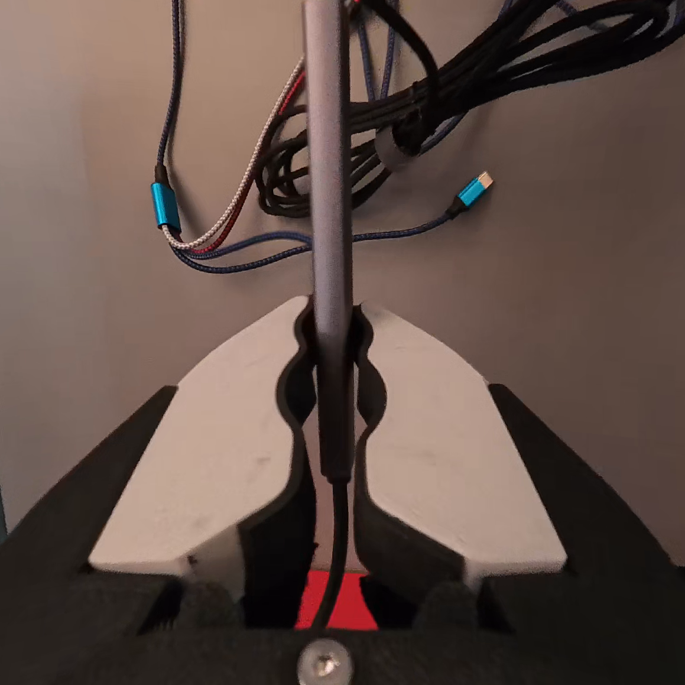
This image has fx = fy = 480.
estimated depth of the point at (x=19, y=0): 10.7 inches
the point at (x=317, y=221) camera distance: 4.2 inches
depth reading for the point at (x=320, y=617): 5.1 inches
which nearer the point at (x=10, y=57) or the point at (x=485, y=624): the point at (x=485, y=624)
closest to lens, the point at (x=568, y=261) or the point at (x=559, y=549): the point at (x=559, y=549)
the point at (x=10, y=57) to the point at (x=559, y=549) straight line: 14.5 inches
